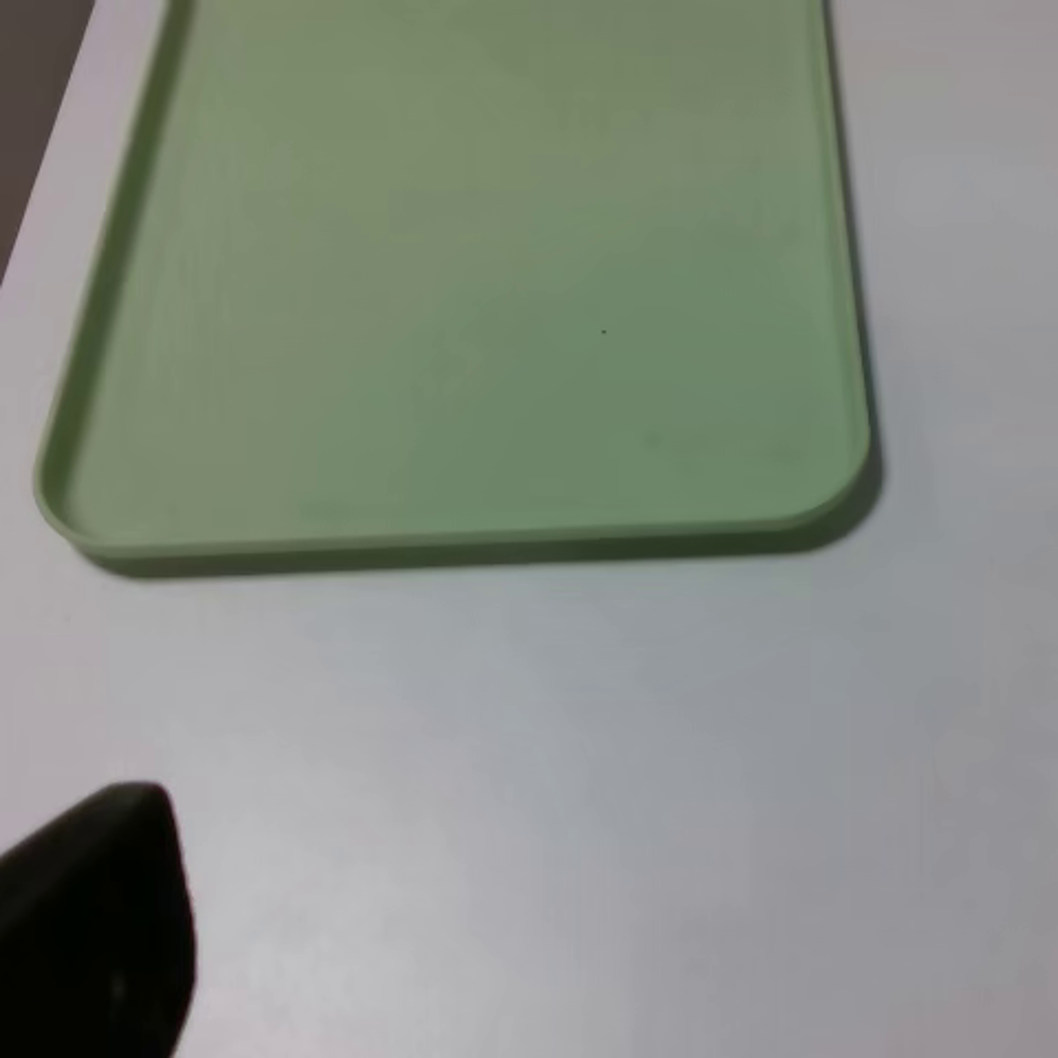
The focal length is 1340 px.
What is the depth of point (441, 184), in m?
0.478
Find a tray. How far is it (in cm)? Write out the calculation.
Location: (472, 265)
Opposite edges: (89, 288), (858, 288)
Apparent size = 858 - 89 = 769 px
Physical size ≈ 25.7 cm
Distance from the camera = focal length × physical size / apparent size = 1340 × 25.7 / 769 = 44.8 cm
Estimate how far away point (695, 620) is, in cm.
38.1
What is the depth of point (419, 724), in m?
0.369
